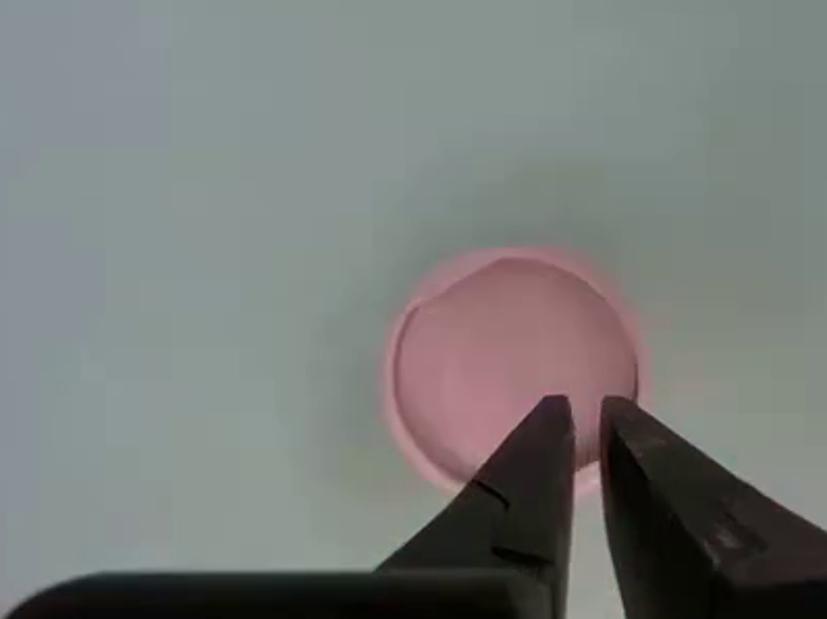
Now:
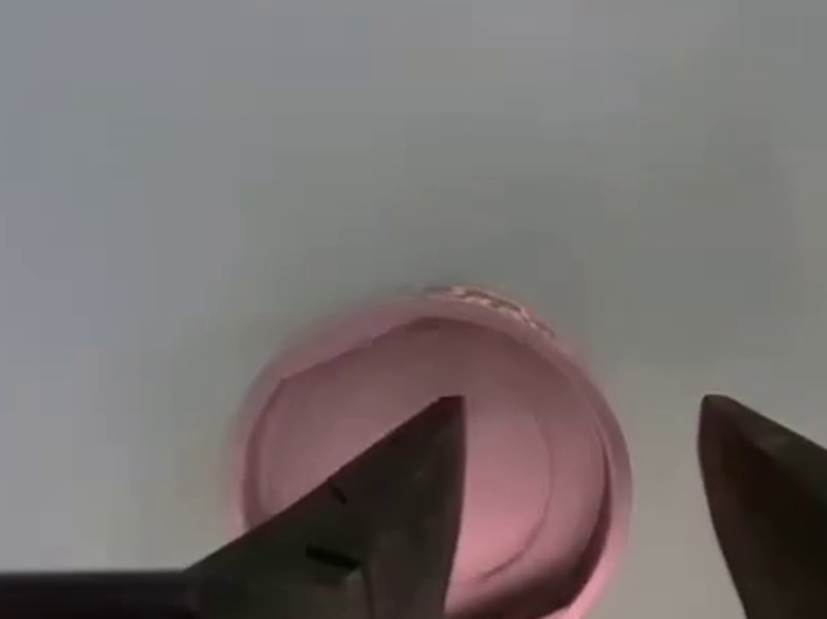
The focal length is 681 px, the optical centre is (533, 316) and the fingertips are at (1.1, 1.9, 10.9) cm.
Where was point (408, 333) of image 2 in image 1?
[495, 267]
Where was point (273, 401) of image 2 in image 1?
[405, 328]
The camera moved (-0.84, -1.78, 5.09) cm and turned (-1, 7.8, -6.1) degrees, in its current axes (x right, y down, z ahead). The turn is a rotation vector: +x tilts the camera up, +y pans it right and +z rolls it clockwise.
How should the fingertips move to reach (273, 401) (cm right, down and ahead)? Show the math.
Same point in image 1: (405, 328)
Lens distortion: small
With the camera's turn undone = (405, 328) rotated by (1, -7.8, 6.1) degrees = (306, 297)
Parallax in y = 297 − 401 = -104 px
Pixels from centre = 297 − 316 = -19 px
Depth = (focal length × move down − pixels from centre × move ahead) ÷ parallax = (681 × (-1.78) − (-19) × 5.09) ÷ (-104) = (-1212.18 − (-96.71)) ÷ (-104) = -1115.47 ÷ (-104) = 10.7 cm
Right of the camera = (x − centre x) × depth ÷ focal length = (273 − 533) × 10.7 ÷ 681 = -4.1 cm
Down from the camera = (y − centre y) × depth ÷ focal length = (401 − 316) × 10.7 ÷ 681 = 1.3 cm
Offset = (right, down, depth) − fingertips = (-4.1, 1.3, 10.7) − (1.1, 1.9, 10.9) = (-5.2, -0.6, -0.2) cm
If I closed now, would that point be between the fingertips? no
